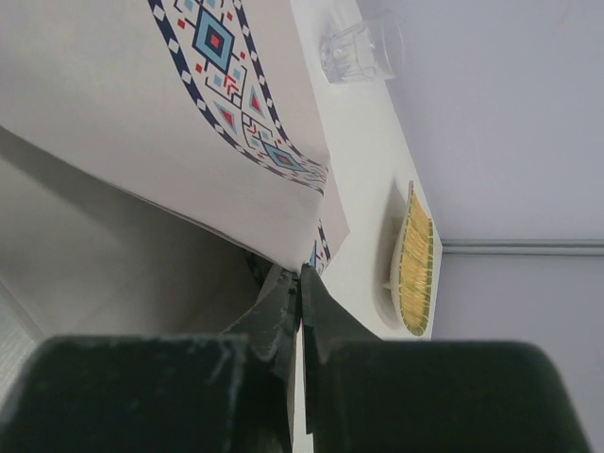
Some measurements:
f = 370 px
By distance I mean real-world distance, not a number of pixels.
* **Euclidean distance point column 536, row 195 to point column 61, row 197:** 0.739 m
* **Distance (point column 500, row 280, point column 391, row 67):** 0.601 m
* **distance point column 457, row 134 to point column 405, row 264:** 0.237 m
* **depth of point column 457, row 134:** 0.612 m
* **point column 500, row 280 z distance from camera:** 0.785 m
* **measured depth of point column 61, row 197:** 0.168 m
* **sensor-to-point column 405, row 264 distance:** 0.581 m
